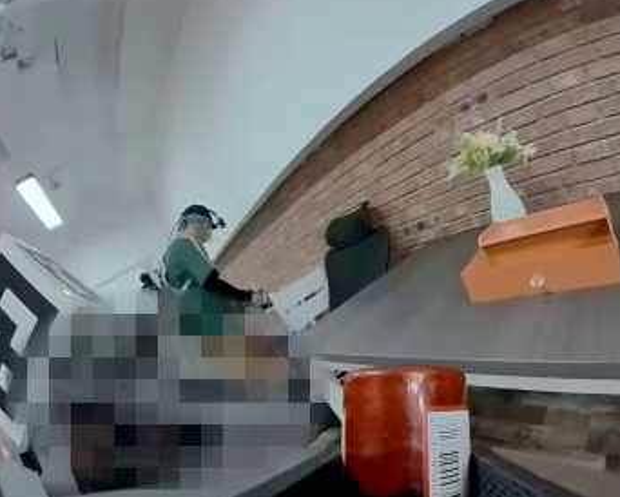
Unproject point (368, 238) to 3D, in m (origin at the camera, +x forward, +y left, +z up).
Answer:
(1.219, -0.255, 0.049)

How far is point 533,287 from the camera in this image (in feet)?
0.951

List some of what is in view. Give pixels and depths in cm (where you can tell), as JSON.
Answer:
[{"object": "orange box", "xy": [542, 253]}, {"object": "bottle", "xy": [403, 468], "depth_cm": 6.0}]

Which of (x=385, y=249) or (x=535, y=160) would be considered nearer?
(x=535, y=160)

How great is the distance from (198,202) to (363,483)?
296.3 cm

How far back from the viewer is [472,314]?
34.7 centimetres

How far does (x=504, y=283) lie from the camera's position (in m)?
0.325

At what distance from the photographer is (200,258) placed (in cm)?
159.8

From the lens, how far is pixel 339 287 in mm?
1355

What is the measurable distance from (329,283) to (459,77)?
109.3cm

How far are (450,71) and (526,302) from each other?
90.2cm

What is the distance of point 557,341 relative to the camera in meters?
0.188

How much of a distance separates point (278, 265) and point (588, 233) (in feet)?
6.982

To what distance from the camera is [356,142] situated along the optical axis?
126.3 centimetres

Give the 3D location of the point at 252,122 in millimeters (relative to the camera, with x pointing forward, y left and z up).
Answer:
(1633, 348, 713)

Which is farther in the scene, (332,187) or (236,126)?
(236,126)

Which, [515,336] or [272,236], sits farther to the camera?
[272,236]

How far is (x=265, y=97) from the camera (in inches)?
57.80
